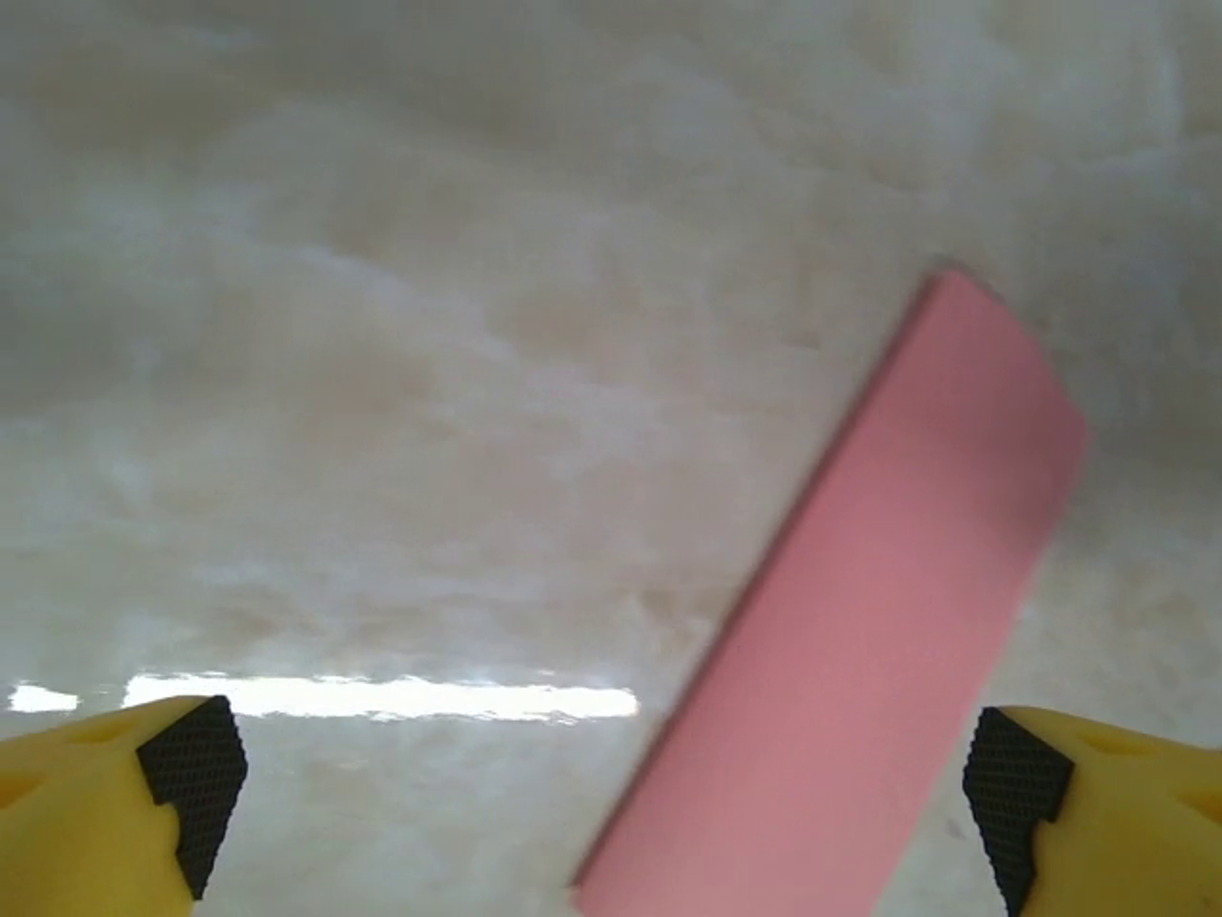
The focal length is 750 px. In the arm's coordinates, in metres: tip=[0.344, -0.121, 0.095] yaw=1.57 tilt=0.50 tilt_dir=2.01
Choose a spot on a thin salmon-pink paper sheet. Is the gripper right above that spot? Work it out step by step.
Thin salmon-pink paper sheet: at (774, 803)
Going straight down, the gripper lands at: (440, 540)
Offset right in the image ≈ 0.098 m
Offset up in the image ≈ -0.101 m
Image right, in the arm's axes = (cos(yaw), sin(yaw)) = (cos(1.57), sin(1.57)) = (0.001, 1.000)
Image up, in the arm's axes = (-sin(yaw), cos(yaw)) = (-1.000, 0.001)
Move = offset right × image right + offset up × image up = 0.098 × (0.001, 1.000) + (-0.101) × (-1.000, 0.001) = (0.101, 0.098) m
New position = tip + move = (0.344, -0.121) + (0.101, 0.098) = (0.445, -0.023) m
Distance to move = √(0.101² + 0.098²) = 0.141 m
Lined up (within 0.02 m)? 0.141 ≥ 0.02, so no
